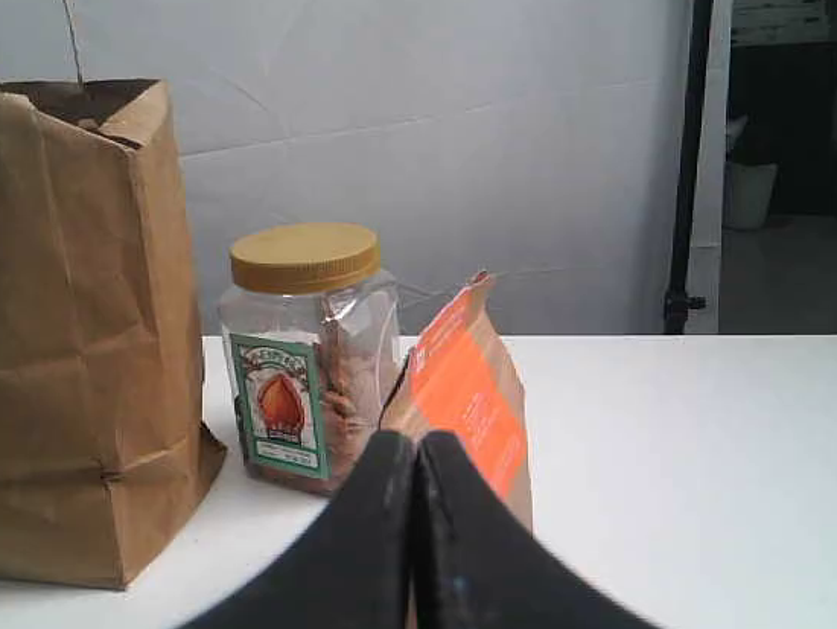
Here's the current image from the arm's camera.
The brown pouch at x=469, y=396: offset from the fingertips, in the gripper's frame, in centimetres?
right 2.9, down 7.4, forward 19.1
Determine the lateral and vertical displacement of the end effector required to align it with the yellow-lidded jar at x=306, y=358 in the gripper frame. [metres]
left 0.057, down 0.113
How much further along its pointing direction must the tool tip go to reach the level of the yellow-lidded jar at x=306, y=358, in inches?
12.7
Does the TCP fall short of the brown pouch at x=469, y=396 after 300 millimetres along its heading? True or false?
false
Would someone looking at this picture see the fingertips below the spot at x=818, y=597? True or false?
false
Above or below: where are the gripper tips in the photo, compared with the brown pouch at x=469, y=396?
below
